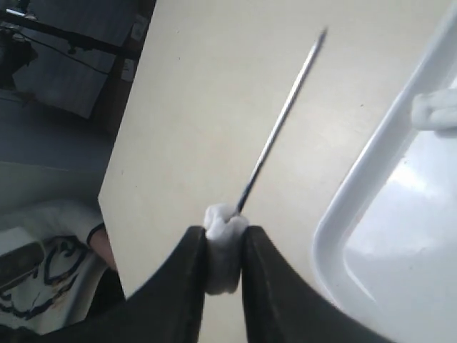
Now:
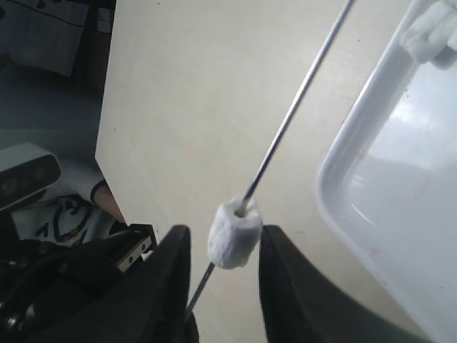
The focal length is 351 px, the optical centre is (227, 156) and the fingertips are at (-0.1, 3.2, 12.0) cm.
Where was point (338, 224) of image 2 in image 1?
[329, 287]
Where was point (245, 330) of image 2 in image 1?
out of view
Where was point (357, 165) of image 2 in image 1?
[353, 228]
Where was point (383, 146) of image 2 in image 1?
[381, 209]
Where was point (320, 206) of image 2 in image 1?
[314, 267]
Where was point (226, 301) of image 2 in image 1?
out of view
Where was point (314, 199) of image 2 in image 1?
[309, 259]
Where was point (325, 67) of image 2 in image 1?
[327, 128]
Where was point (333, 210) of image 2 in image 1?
[326, 273]
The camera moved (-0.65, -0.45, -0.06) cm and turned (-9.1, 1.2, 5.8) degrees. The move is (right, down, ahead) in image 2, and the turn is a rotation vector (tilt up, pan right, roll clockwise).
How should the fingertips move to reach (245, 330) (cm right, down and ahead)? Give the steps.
In image 1: out of view, so can't triangulate
Estimated depth ≈ 31.3 cm
Right of the camera = (x - centre x) * depth / focal length = (245 - 227) * 31.3 / 351 = 1.6 cm
Down from the camera = (y - centre y) * depth / focal length = (330 - 156) * 31.3 / 351 = 15.5 cm
From the fingertips = (right, down, depth) - fingertips = (1.6, 15.5, 31.3) - (-0.1, 3.2, 12.0) = (1.7, 12.3, 19.3) cm
Between the fingers? no
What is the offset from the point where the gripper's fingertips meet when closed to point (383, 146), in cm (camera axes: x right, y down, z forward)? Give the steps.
In image 1: (381, 209)
Lens distortion: small, but the shift is too small to rely on once the turn is undone
Estimated depth ≈ 20.2 cm
Right of the camera = (x - centre x) * depth / focal length = (383 - 227) * 20.2 / 351 = 9.0 cm
Down from the camera = (y - centre y) * depth / focal length = (146 - 156) * 20.2 / 351 = -0.6 cm
From the fingertips = (right, down, depth) - fingertips = (9.0, -0.6, 20.2) - (-0.1, 3.2, 12.0) = (9.1, -3.8, 8.2) cm
Between the fingers? no
